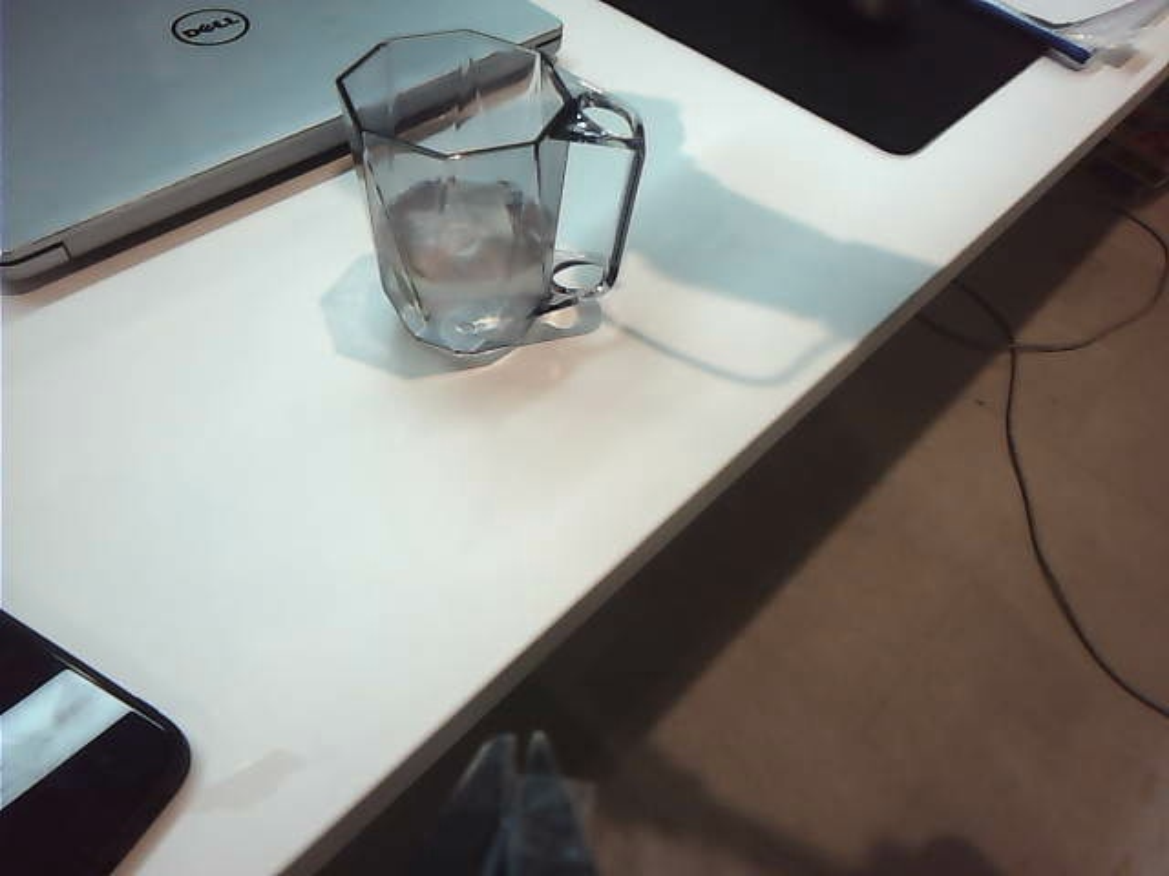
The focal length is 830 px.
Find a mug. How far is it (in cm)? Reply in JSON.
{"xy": [464, 119], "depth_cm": 33.7}
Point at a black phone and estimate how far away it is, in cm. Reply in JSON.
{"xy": [92, 765], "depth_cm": 23.4}
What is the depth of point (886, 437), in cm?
137.4
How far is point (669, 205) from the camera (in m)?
0.430
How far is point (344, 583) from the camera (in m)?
0.285
